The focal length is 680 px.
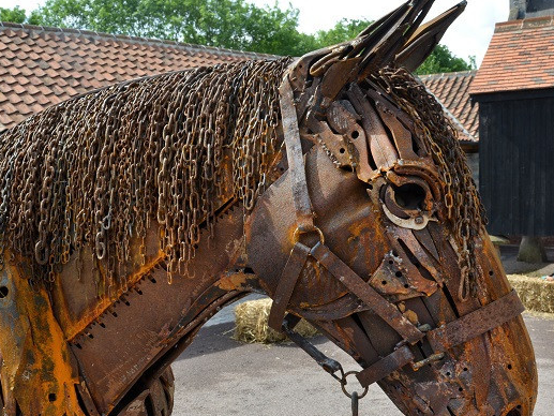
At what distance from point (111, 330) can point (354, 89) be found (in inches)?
36.1

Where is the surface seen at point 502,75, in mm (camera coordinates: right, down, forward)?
(4880, -2887, 15703)

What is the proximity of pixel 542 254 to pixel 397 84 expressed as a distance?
51.9 feet

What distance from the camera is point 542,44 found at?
16327 mm

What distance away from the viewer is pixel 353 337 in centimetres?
169

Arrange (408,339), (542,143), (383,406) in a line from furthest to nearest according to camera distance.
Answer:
(542,143) > (383,406) > (408,339)

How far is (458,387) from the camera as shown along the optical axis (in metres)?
1.62

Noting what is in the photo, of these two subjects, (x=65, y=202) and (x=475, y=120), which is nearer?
(x=65, y=202)

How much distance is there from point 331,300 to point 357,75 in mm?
552

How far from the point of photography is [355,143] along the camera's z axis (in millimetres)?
1629

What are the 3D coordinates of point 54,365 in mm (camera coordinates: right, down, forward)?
(-629, 444, 1840)

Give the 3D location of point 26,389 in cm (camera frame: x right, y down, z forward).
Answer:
(-69, 50, 179)

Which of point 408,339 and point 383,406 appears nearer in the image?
point 408,339

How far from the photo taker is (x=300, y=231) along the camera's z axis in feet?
5.27

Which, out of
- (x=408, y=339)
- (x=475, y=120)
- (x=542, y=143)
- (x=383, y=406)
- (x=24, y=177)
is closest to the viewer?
(x=408, y=339)

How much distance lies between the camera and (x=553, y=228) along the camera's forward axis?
49.8ft

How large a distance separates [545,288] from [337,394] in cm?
513

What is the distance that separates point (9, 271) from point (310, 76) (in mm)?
998

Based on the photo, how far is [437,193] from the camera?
164 centimetres

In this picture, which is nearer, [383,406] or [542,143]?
[383,406]

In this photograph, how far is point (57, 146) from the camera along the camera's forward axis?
1.94 m

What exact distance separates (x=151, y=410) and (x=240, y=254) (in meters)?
0.76

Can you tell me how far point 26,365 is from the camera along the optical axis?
5.91 ft
